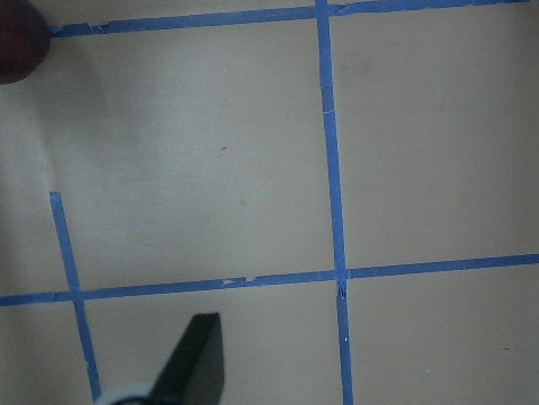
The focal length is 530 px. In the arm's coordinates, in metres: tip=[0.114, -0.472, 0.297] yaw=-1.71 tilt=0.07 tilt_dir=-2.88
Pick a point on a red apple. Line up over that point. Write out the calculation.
Red apple: pixel (11, 31)
Going straight down, the gripper lands at: (344, 139)
Offset right in the picture: about -0.235 m
Offset up in the picture: about 0.094 m
Picture right, in the arm's axes = (cos(yaw), sin(yaw)) = (cos(-1.71), sin(-1.71)) = (-0.139, -0.990)
Picture up, in the arm's axes = (-sin(yaw), cos(yaw)) = (0.990, -0.139)
Move = offset right * picture right + offset up * picture up = -0.235 * (-0.139, -0.990) + 0.094 * (0.990, -0.139) = (0.126, 0.220) m
Goal = tip + move = (0.114, -0.472) + (0.126, 0.220) = (0.240, -0.252) m
Length of the move = sqrt(0.126^2 + 0.220^2) = 0.254 m
Lined up before the move (within 0.02 m)? 0.254 >= 0.02, so no
